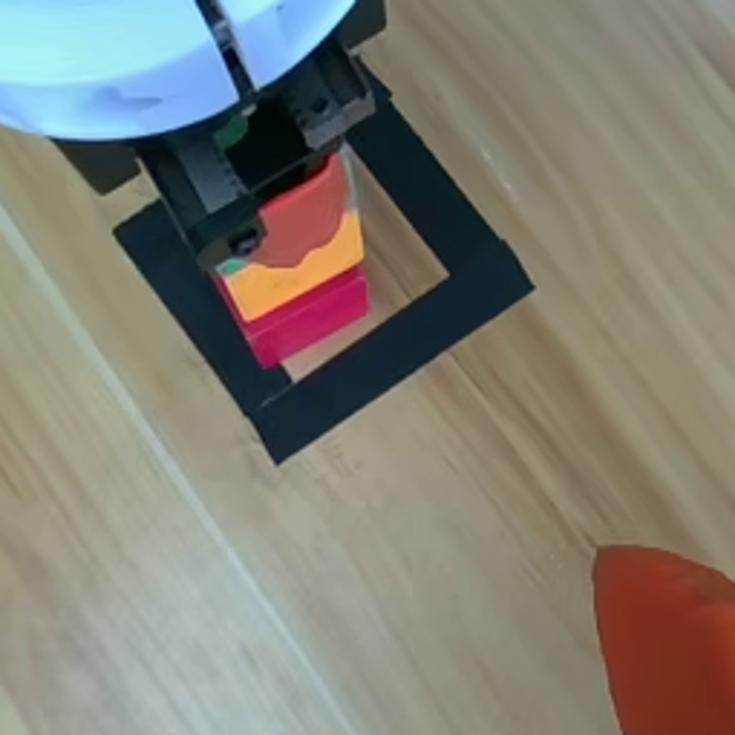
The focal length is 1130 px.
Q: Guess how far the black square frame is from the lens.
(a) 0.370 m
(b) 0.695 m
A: (a)
